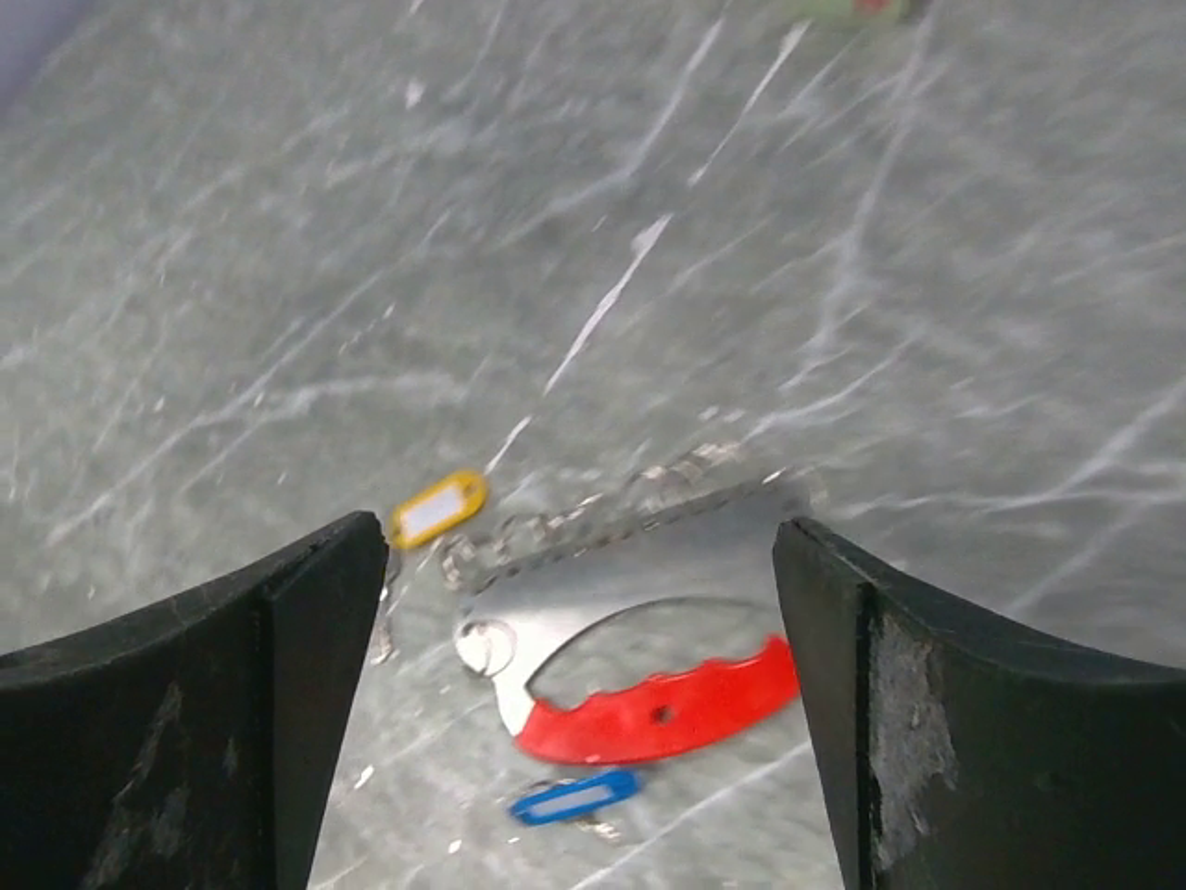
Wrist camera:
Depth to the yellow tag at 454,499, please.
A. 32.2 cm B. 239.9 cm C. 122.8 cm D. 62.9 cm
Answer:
A.
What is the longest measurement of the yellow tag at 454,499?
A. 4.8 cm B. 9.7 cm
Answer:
A.
